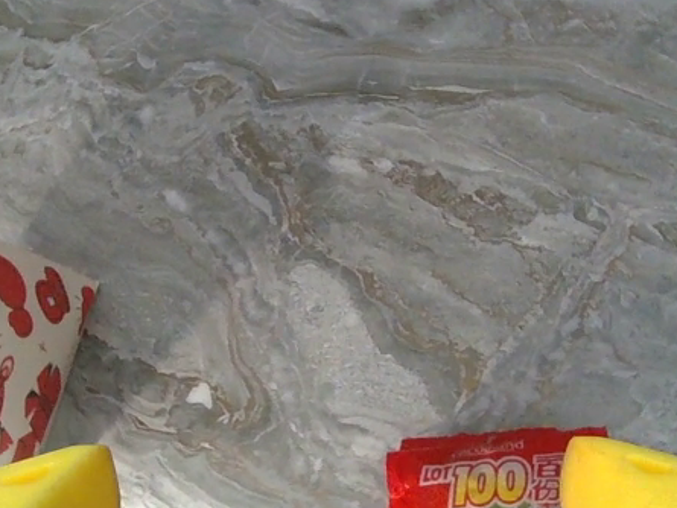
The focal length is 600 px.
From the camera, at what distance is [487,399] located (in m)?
0.40

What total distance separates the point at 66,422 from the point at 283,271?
207mm

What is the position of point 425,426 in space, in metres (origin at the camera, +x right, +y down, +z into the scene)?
(0.059, 0.117, 0.405)

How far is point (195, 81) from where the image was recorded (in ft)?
1.91

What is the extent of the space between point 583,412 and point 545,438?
6.4 centimetres

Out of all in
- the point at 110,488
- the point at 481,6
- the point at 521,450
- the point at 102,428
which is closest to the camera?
the point at 110,488

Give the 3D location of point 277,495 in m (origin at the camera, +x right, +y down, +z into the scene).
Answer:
(-0.042, 0.165, 0.406)

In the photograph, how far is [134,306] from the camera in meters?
0.49

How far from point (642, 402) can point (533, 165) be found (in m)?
0.19

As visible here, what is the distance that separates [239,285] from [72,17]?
16.38 inches

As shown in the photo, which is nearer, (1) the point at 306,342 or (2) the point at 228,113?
(1) the point at 306,342

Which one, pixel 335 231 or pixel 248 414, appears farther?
pixel 335 231

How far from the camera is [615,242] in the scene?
42.7 centimetres

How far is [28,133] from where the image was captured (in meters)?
0.60

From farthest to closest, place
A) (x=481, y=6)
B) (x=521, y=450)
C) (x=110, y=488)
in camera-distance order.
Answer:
1. (x=481, y=6)
2. (x=521, y=450)
3. (x=110, y=488)

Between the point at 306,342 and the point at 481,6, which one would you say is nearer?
the point at 306,342

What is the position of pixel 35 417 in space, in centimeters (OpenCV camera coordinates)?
(-21.2, 11.5, 41.3)

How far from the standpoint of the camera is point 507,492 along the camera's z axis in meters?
0.32

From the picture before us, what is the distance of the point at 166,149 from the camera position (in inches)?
21.84

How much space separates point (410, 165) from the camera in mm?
491

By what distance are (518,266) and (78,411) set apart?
1.167ft

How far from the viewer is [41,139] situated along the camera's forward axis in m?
0.60

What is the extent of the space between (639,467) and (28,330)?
15.43 inches
